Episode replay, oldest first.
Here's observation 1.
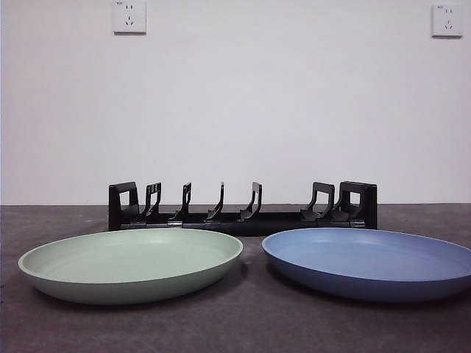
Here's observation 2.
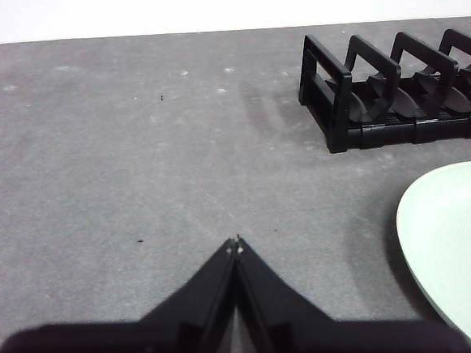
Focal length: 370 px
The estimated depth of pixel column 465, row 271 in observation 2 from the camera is 0.241 meters.
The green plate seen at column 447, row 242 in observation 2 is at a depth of 0.262 meters.
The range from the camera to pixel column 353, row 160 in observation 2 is 0.346 meters.
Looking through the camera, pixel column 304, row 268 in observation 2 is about 0.248 meters away.
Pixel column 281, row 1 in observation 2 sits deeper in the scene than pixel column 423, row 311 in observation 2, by 0.459 meters.
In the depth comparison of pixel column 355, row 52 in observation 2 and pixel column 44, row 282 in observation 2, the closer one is pixel column 44, row 282 in observation 2.
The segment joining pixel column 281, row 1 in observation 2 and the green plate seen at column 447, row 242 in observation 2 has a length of 0.562 meters.
